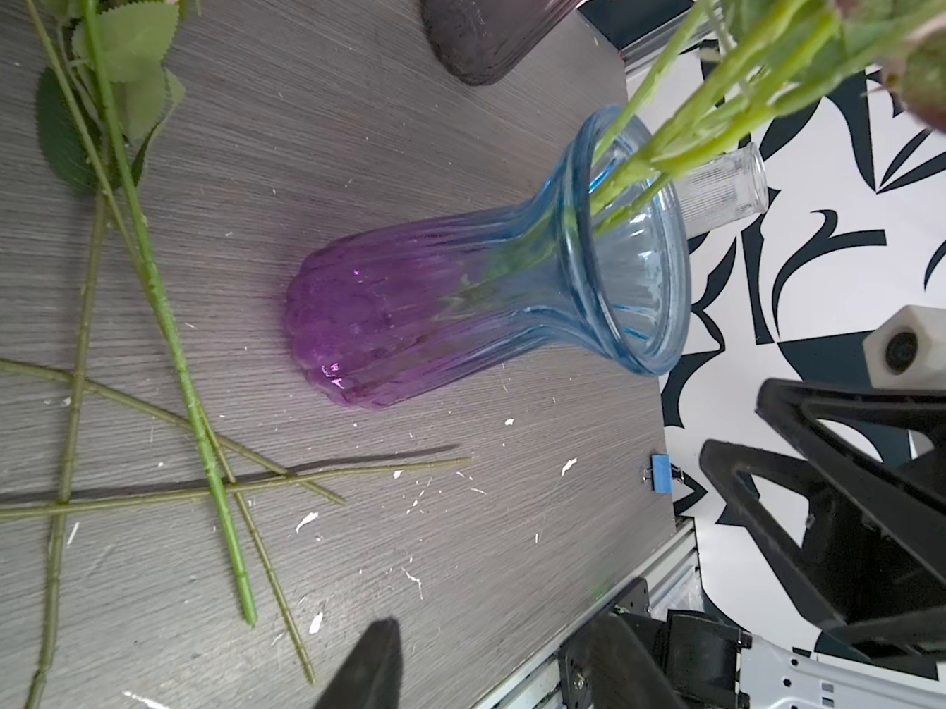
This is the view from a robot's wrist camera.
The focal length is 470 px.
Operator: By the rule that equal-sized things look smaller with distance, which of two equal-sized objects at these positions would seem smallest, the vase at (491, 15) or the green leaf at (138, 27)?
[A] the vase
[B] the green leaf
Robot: [A] the vase
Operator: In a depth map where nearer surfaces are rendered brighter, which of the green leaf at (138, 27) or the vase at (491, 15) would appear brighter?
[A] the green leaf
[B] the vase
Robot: [A] the green leaf
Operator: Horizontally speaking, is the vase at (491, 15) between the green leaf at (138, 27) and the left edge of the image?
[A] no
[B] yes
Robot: [A] no
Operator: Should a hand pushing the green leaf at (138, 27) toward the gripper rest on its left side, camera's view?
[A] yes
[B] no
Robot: [A] yes
